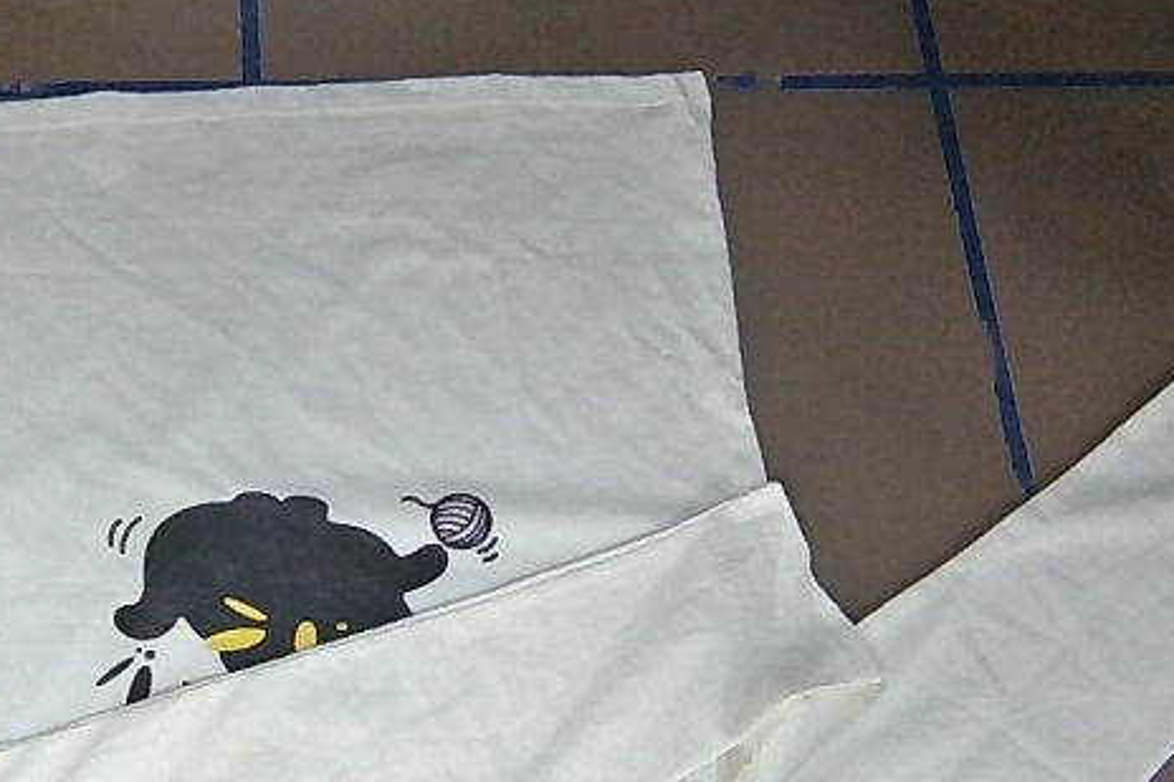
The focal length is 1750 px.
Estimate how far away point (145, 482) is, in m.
0.885
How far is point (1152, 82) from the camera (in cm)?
102.8
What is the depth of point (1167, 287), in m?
0.969
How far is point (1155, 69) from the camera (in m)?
1.033
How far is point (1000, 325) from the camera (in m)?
0.959
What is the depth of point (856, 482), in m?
0.915
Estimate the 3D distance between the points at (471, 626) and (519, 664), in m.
0.030
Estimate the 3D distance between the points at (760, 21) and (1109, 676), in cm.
43.2
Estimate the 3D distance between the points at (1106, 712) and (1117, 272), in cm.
26.4
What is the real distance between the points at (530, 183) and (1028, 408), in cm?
29.6
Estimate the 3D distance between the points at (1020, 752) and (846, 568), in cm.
12.3
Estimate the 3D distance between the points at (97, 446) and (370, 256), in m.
0.185
